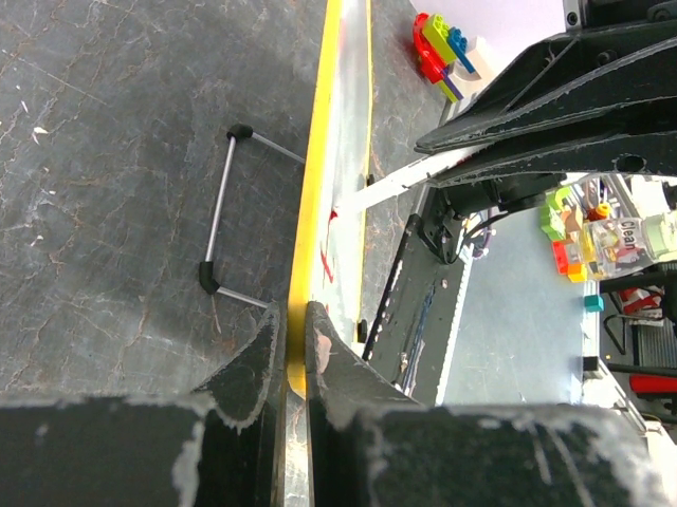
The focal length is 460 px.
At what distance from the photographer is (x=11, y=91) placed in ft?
0.90

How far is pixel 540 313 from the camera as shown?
0.78 meters

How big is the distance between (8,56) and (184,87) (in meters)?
0.13

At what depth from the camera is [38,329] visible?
0.26 metres

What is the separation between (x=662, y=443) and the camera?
0.93m

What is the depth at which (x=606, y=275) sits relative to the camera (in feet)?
3.19

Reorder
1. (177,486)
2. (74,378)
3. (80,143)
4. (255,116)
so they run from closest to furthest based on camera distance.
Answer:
(177,486) → (74,378) → (80,143) → (255,116)

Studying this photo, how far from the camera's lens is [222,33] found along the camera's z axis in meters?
0.42

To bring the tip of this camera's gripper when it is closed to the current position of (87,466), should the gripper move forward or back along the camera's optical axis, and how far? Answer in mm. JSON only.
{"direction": "back", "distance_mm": 118}

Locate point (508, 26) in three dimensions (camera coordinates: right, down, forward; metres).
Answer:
(0.269, -0.362, 0.750)

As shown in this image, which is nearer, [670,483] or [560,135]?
[560,135]

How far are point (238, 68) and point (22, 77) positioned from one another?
188 millimetres

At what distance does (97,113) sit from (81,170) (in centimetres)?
4.7

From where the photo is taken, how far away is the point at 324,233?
0.17 metres

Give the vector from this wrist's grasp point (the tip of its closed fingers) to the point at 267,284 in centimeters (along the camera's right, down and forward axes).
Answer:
(-4.8, 0.8, 23.9)

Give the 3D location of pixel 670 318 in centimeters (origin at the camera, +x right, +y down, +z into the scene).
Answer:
(233.3, 46.1, 339.7)

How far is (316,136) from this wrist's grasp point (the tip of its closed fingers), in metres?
0.07

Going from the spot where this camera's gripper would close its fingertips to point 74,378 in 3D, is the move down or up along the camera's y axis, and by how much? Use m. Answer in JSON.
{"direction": "down", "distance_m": 0.058}

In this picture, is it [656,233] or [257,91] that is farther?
[656,233]

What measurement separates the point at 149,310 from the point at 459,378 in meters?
0.40

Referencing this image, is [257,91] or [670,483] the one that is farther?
[670,483]

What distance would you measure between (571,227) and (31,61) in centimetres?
92.5

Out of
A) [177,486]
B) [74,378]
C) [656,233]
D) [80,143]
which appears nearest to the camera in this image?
[177,486]

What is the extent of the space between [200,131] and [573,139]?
0.28m

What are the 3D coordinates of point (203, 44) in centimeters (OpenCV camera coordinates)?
(-12.0, -18.6, 39.7)

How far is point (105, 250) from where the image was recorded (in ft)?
0.97

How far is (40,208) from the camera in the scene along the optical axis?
27.2cm
